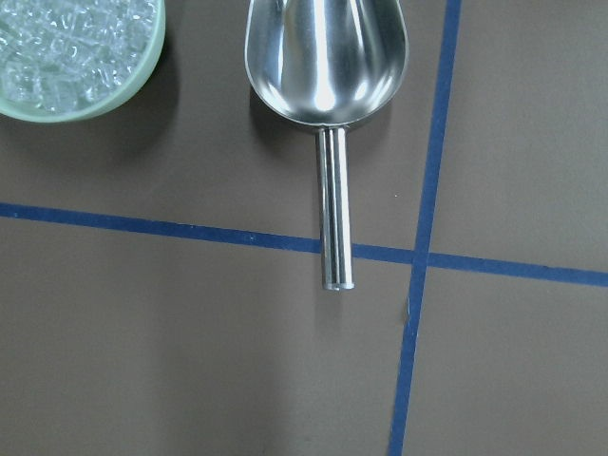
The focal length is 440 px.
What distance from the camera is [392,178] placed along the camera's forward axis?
30.1cm

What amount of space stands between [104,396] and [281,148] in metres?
0.218

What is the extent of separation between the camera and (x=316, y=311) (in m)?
0.307

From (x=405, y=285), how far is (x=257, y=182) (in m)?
0.124

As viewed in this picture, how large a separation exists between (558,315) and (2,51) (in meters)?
0.400

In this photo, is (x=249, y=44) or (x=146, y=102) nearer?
(x=249, y=44)

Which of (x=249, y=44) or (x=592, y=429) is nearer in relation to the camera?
(x=249, y=44)

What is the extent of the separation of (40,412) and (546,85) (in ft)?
1.386

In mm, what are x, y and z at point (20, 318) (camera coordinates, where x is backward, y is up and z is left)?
(-313, -66, 204)

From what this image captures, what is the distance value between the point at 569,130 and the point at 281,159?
196 mm

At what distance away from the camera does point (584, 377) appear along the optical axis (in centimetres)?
30.4

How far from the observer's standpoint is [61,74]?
268 millimetres

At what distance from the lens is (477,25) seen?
29.4 centimetres

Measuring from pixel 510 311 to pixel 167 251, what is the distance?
24.2cm

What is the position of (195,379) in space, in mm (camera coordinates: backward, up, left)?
(-312, -109, 78)

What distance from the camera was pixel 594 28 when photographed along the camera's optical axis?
292mm

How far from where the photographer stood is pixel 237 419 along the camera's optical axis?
312mm

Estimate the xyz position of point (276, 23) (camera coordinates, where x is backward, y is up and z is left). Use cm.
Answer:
(-27.1, 12.5, 1.7)

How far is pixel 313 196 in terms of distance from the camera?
0.303m

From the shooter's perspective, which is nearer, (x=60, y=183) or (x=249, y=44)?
(x=249, y=44)

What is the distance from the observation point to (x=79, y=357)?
31.3cm
